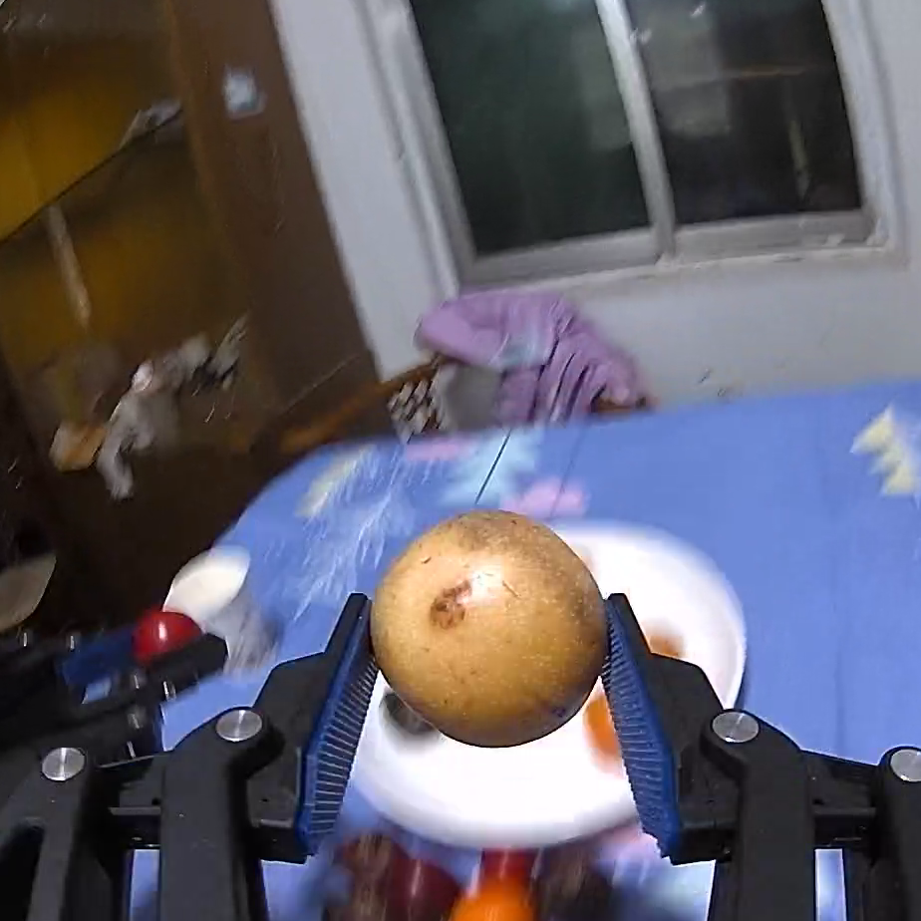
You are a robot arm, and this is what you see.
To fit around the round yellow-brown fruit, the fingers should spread 42 mm.
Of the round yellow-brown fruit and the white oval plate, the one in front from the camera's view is the round yellow-brown fruit.
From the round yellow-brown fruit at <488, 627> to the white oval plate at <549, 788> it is 256 mm.
